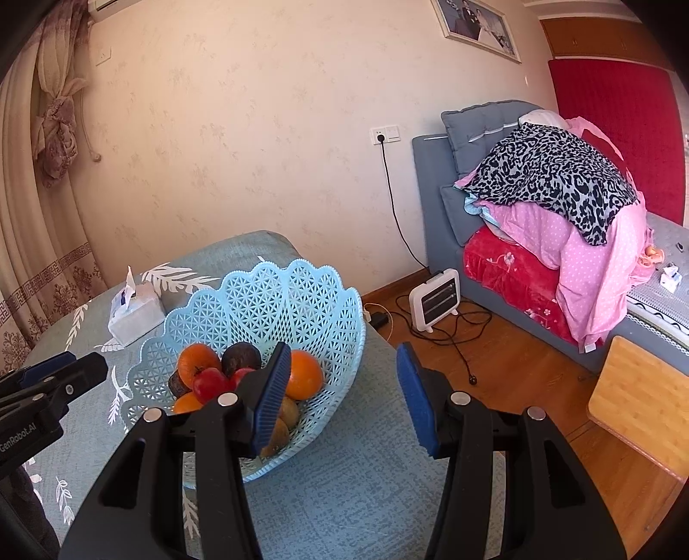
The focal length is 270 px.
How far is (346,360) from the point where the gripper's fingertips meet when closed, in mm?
42

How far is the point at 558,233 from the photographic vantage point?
726 millimetres

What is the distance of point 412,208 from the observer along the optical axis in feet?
4.70

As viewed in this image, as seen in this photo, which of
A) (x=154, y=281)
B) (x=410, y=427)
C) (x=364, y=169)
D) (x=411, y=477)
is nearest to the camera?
(x=411, y=477)

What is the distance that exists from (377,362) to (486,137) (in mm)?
1492

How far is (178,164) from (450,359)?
4.792 ft

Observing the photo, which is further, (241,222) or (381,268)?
(381,268)

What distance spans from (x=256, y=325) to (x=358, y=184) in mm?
1150

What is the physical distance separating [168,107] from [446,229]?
59.15 inches

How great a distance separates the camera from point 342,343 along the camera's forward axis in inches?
7.46

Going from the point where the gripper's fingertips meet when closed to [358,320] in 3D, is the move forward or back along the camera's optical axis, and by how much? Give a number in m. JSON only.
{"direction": "forward", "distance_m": 0.036}

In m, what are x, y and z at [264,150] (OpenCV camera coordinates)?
(-0.335, -0.581, 1.025)

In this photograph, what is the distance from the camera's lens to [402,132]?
1.24 metres

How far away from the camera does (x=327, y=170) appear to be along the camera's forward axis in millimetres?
1173

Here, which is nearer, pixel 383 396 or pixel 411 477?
pixel 411 477

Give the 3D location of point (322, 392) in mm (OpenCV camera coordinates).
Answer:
(-13, 76, 172)

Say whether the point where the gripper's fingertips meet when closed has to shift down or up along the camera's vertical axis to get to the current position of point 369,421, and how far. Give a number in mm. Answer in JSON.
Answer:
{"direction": "down", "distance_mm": 54}

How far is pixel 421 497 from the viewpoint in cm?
10.2

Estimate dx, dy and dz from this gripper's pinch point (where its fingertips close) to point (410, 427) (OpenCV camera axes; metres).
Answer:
(0.042, 0.054, 0.014)

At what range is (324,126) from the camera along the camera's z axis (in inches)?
42.78

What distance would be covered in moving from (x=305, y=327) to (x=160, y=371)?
0.15 m

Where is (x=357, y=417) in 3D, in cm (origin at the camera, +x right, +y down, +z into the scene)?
(1.1, 9.0, 16.1)

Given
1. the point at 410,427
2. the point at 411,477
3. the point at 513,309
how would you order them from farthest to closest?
the point at 513,309, the point at 410,427, the point at 411,477

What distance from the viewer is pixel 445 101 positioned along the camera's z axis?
1259 millimetres

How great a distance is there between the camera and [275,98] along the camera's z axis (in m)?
0.95

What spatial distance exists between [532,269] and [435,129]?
97.0 centimetres

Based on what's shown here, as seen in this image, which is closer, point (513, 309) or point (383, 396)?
point (383, 396)
